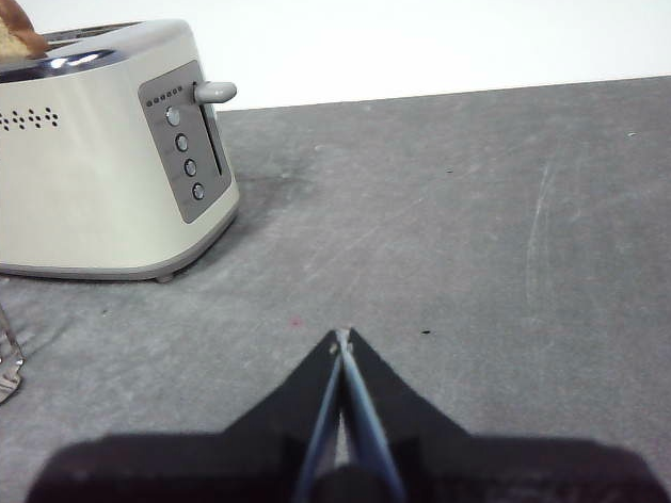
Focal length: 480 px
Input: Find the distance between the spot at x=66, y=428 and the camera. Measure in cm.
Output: roughly 28.5 centimetres
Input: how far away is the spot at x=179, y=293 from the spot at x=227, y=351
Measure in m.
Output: roughly 0.089 metres
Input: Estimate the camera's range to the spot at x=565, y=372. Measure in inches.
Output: roughly 10.4 inches
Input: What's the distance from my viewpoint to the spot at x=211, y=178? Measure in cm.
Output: roughly 41.3 centimetres
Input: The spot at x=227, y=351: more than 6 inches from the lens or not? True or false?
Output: true
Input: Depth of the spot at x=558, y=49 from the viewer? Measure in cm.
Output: roughly 66.3 centimetres
